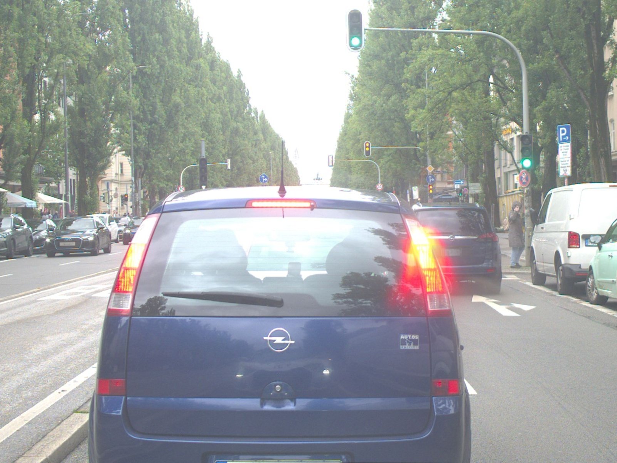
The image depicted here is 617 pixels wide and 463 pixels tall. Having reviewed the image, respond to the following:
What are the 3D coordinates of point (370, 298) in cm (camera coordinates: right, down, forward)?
(28, 30, 590)

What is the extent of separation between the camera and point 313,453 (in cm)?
534

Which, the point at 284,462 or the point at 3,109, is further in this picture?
the point at 3,109

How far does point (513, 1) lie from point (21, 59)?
24457 mm

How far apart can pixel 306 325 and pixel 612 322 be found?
1332 centimetres

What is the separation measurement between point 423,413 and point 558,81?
4676cm

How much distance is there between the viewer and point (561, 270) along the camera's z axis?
2417 cm

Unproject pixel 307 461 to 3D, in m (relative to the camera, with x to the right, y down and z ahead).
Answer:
(0.00, 0.90, 5.24)

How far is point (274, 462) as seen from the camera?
17.4ft

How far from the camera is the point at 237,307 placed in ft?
17.5

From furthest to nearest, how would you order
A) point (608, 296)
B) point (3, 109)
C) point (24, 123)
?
point (24, 123), point (3, 109), point (608, 296)

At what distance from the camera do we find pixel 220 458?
17.1 ft

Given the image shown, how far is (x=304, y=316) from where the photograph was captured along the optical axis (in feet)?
17.6

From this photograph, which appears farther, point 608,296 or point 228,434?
point 608,296

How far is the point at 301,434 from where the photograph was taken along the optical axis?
528 centimetres

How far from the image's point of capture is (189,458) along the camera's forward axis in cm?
533

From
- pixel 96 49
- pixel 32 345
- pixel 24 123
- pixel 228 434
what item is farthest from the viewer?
pixel 96 49

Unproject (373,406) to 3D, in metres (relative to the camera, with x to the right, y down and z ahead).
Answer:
(0.26, 0.70, 5.33)

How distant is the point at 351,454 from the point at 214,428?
57cm

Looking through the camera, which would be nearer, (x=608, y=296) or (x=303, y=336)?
(x=303, y=336)

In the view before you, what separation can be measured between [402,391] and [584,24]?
4065 cm

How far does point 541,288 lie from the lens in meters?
25.3

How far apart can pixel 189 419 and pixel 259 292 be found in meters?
0.60
